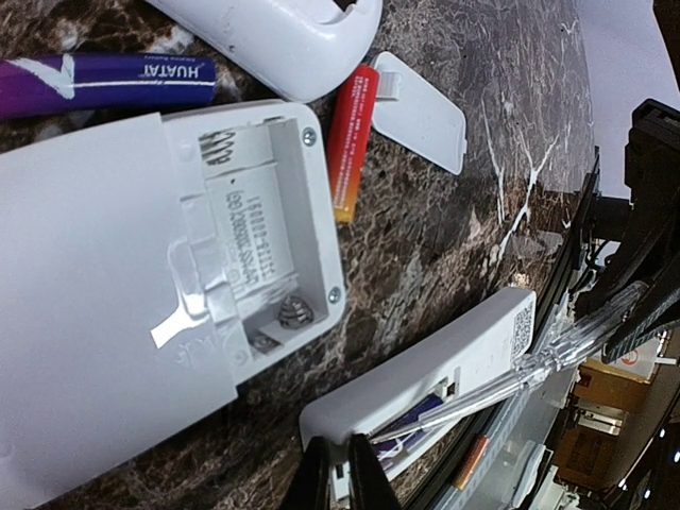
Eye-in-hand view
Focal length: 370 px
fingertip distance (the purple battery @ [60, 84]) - 11cm
